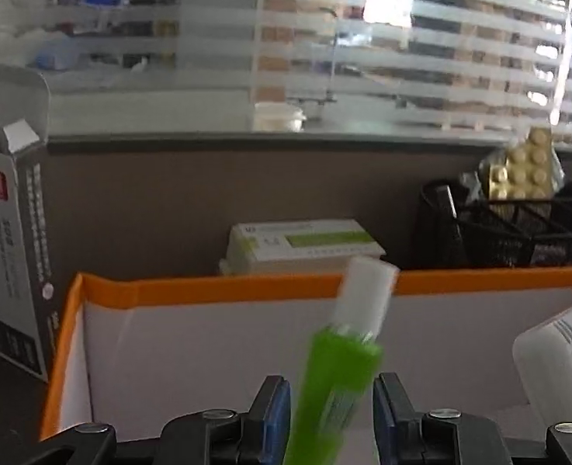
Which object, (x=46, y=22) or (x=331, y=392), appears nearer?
(x=331, y=392)

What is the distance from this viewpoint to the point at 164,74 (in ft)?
1.153

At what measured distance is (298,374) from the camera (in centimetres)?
28.9

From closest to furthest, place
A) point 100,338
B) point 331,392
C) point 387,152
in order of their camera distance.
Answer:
point 331,392, point 100,338, point 387,152

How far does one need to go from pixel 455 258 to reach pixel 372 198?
79 millimetres

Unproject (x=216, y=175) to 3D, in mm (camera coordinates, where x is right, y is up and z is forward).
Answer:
(-47, 38, 383)

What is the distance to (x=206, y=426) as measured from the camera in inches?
3.74

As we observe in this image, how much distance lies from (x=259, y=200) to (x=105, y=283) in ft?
0.557

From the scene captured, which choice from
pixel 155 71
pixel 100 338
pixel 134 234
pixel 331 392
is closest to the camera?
pixel 331 392

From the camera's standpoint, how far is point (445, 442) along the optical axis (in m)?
0.093

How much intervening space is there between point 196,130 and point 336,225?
12.0 cm

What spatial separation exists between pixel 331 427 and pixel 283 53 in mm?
293

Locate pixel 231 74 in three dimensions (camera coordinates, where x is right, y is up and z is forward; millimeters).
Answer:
(-36, 102, 365)

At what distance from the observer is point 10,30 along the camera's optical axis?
0.308m

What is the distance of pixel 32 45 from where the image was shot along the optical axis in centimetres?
31.6

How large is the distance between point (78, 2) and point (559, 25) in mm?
369

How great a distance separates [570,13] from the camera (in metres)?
0.420

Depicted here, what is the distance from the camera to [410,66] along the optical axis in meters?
0.400

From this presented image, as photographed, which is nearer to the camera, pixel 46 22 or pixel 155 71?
pixel 46 22

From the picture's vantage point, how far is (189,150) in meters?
0.372

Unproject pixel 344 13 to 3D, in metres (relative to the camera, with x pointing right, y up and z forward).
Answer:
(0.038, 0.147, 0.369)

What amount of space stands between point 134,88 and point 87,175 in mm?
62

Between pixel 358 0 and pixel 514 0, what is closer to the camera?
pixel 358 0
